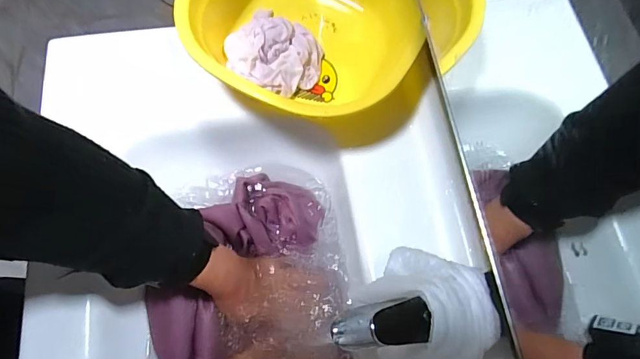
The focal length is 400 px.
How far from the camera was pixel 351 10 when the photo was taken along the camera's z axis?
53.4 cm

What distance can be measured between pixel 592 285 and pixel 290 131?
40.8 centimetres

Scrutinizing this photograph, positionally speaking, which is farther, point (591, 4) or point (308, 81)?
point (591, 4)

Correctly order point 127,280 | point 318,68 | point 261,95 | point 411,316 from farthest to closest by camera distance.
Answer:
point 318,68, point 261,95, point 127,280, point 411,316

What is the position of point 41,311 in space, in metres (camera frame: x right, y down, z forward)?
(-0.276, 0.131, 0.400)

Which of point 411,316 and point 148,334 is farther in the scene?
point 148,334

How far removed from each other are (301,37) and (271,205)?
213mm

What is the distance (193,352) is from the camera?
458 millimetres

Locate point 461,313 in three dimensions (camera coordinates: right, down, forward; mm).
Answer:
(89, 84, 255)

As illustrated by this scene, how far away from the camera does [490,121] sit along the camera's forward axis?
0.527m

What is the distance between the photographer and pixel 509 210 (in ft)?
1.443

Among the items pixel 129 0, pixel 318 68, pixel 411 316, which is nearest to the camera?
pixel 411 316

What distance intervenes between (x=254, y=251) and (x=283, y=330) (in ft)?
0.336

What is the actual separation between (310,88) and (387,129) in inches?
4.39

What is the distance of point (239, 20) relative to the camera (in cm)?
52.2

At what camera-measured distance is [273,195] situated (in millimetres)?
526

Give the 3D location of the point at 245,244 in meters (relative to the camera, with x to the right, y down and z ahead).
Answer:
(-0.093, 0.081, 0.503)

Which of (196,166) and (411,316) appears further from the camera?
(196,166)

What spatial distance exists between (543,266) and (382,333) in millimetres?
352

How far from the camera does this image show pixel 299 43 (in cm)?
49.2

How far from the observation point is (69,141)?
0.305m

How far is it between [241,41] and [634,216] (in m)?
0.493

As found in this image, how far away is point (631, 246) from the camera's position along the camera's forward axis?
1.514 feet
